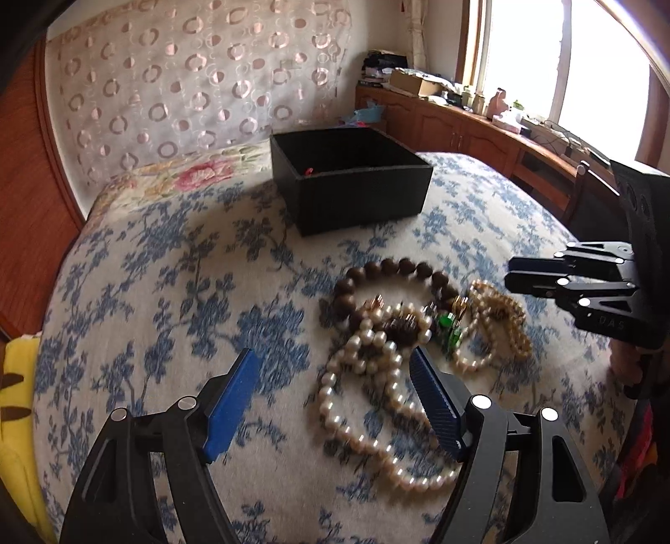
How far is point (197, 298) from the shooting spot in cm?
17.1

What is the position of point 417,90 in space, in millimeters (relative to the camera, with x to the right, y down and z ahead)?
(551, -1293, 1282)

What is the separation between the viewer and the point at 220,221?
231 mm

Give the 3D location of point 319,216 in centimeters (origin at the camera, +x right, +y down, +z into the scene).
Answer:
(-1.2, -5.6, 20.4)

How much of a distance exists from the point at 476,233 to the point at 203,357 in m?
0.268

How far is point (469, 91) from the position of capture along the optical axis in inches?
47.66

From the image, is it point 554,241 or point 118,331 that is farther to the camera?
point 554,241

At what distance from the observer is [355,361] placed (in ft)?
0.454

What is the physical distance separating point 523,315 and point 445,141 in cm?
154.3

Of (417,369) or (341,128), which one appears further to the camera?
(341,128)

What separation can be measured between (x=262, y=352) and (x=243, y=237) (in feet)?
0.373

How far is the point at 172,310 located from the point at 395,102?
1956 millimetres

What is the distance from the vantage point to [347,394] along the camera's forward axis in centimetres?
13.4

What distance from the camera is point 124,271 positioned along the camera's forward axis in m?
0.185

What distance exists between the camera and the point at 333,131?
10.42 inches

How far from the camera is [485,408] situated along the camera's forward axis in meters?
0.065

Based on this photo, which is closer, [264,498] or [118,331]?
[264,498]

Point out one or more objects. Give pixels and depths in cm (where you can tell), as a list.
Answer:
- cream bead strand (517,334)
- yellow pillow (16,397)
- long white pearl necklace (377,401)
- open black box (351,179): 18.8 cm
- brown wooden bead bracelet (393,272)
